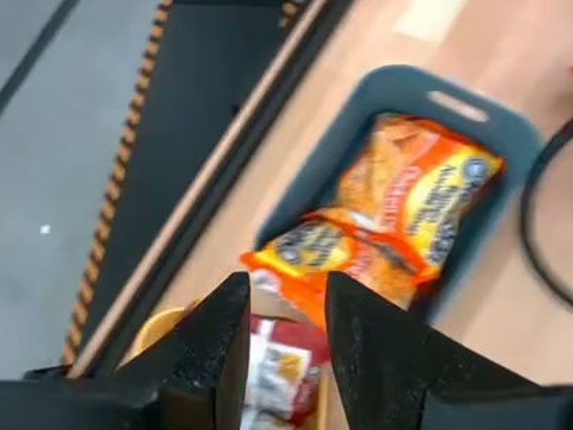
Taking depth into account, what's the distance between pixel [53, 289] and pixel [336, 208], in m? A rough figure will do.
about 1.25 m

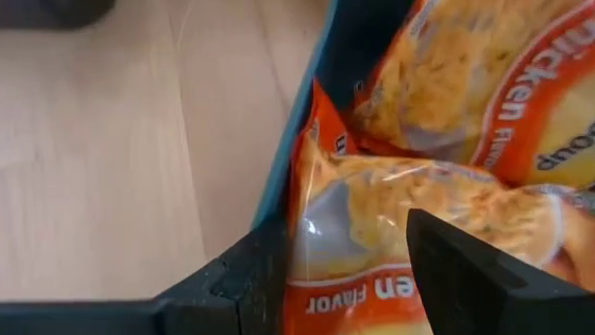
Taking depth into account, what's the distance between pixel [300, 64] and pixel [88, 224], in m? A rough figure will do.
about 0.12 m

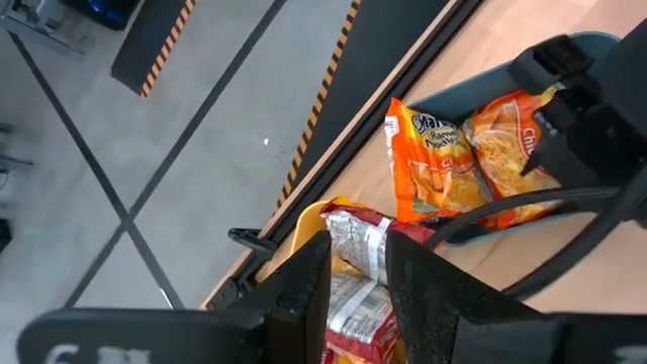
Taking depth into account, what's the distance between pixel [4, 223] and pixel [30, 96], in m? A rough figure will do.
about 1.06 m

